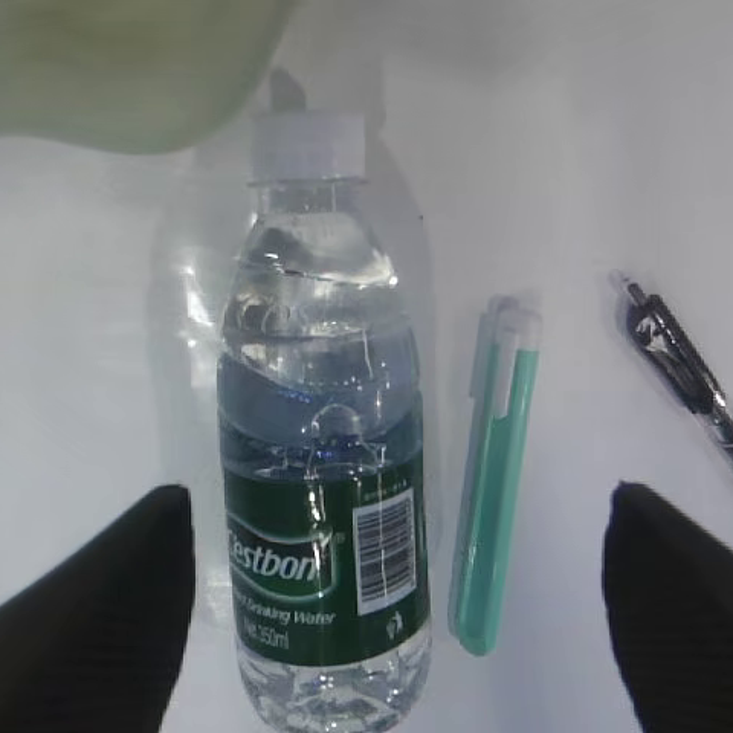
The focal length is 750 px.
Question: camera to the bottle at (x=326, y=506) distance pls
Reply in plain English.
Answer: Around 7.8 in.

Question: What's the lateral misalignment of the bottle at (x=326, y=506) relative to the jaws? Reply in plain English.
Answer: Estimate: 0.7 in to the left.

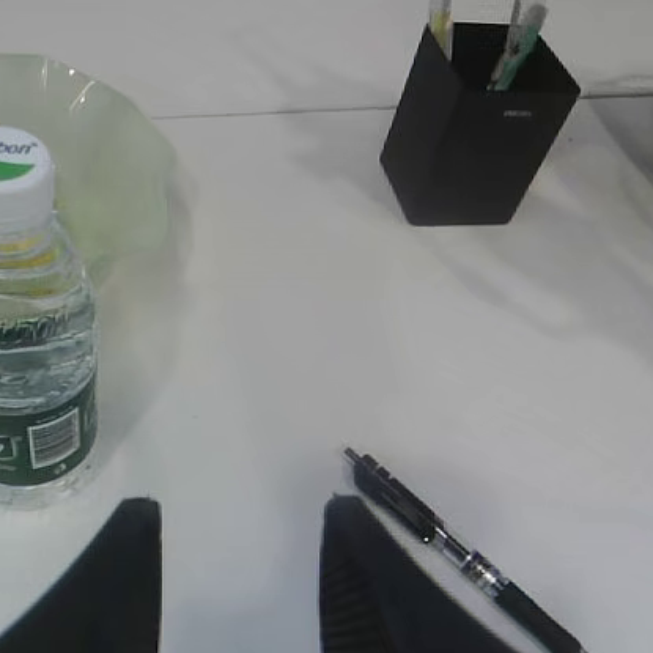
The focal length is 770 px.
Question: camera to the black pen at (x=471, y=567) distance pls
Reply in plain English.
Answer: Around 13.9 in.

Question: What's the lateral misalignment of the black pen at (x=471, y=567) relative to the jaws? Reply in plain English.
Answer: Estimate: 4.2 in to the right.

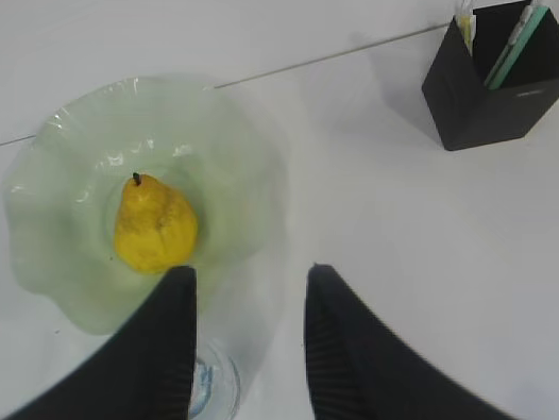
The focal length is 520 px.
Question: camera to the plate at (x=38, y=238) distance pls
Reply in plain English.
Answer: Around 16.6 in.

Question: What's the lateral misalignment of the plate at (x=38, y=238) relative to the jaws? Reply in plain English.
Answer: Estimate: 6.6 in to the left.

